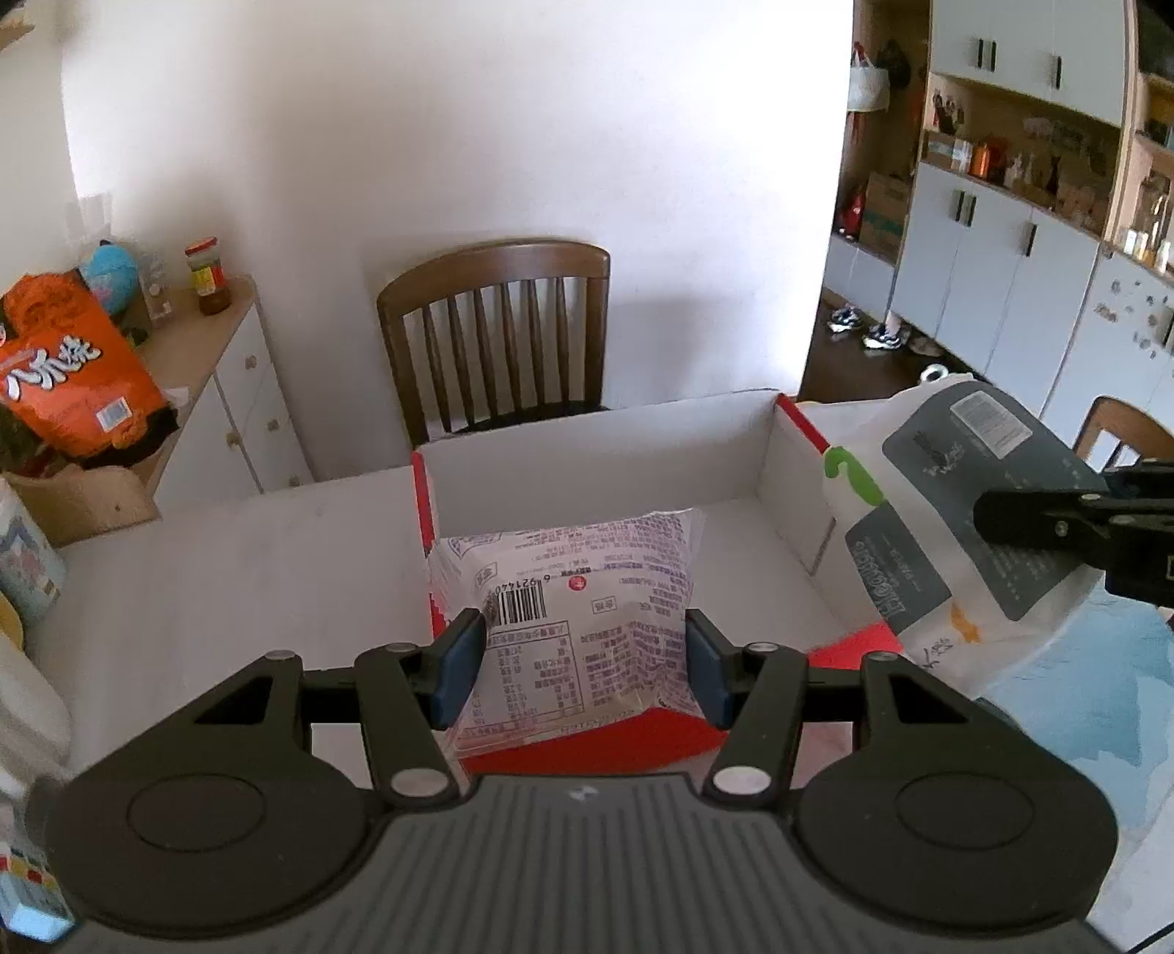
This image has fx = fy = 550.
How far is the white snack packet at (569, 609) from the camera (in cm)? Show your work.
Physical span ≈ 5.5 cm
Endpoints: (559, 528), (584, 731)
Span in pixels = sqrt((584 - 559)^2 + (731 - 528)^2) = 205 px
Depth = focal length * physical span / span in pixels = 550 * 5.5 / 205 = 14.8 cm
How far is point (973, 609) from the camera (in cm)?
14.4
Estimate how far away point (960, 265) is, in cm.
181.4
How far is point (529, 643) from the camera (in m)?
0.132
